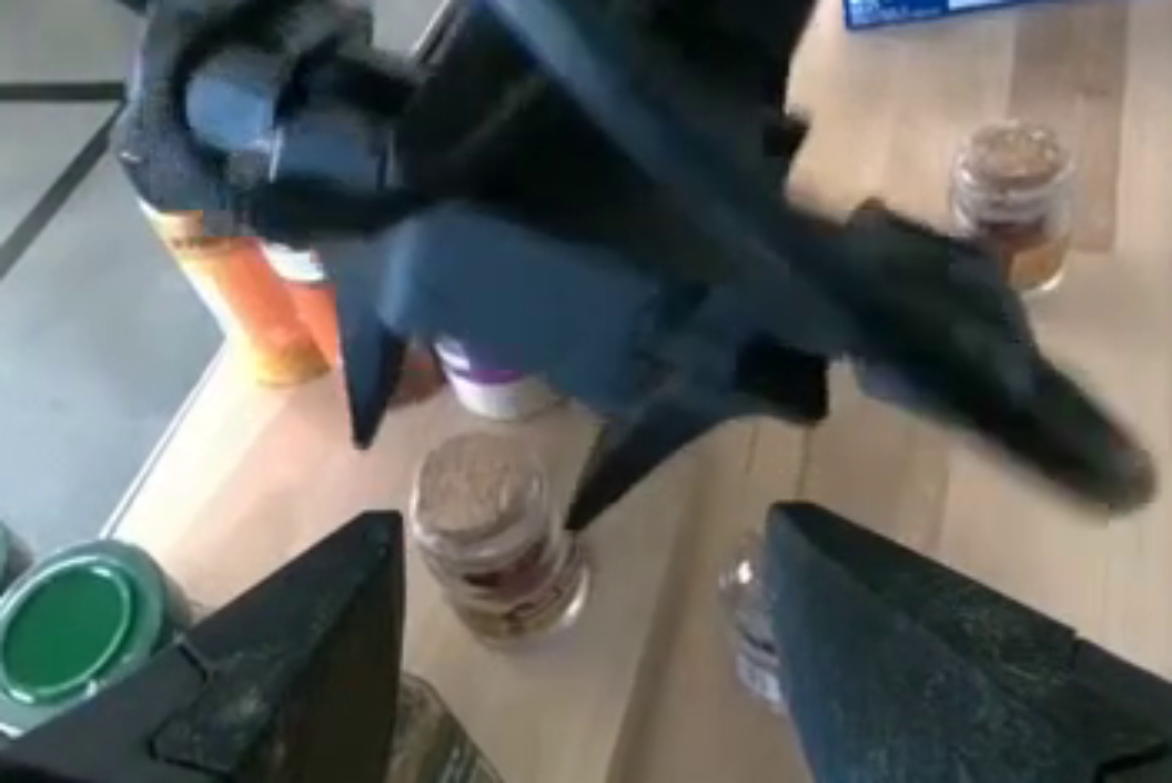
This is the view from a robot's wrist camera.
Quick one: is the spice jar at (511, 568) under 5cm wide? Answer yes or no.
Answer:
yes
